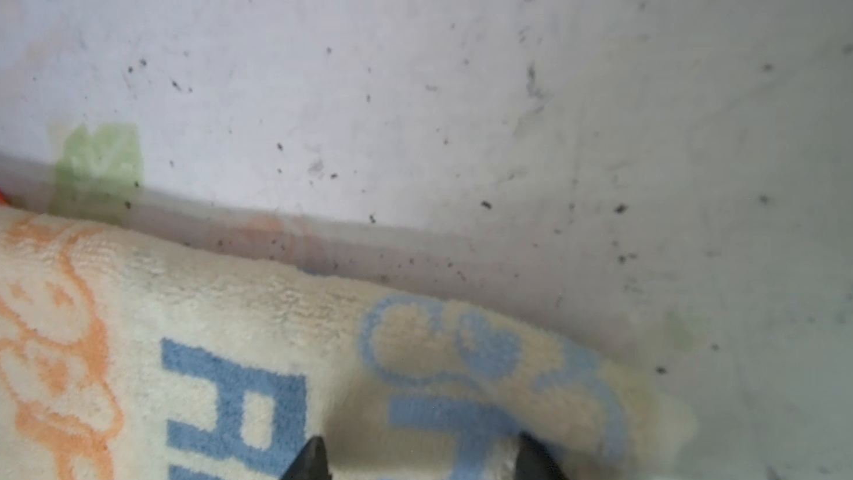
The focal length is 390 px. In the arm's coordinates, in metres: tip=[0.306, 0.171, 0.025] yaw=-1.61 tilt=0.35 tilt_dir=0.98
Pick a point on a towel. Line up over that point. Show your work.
Towel: pixel (249, 311)
Going straight down, the gripper lands at: (418, 457)
Error right in the picture ≈ -0.042 m
Error up in the picture ≈ 0.032 m
Picture right, in the arm's axes = (cos(yaw), sin(yaw)) = (cos(-1.61), sin(-1.61)) = (-0.039, -0.999)
Picture up, in the arm's axes = (-sin(yaw), cos(yaw)) = (0.999, -0.039)
Move = error right × picture right + error up × picture up = -0.042 × (-0.039, -0.999) + 0.032 × (0.999, -0.039) = (0.034, 0.041) m
Goal = tip + move = (0.306, 0.171) + (0.034, 0.041) = (0.340, 0.212) m
Distance to move = √(0.034² + 0.041²) = 0.053 m
Already lined up (within 0.02 m)? 0.053 ≥ 0.02, so no
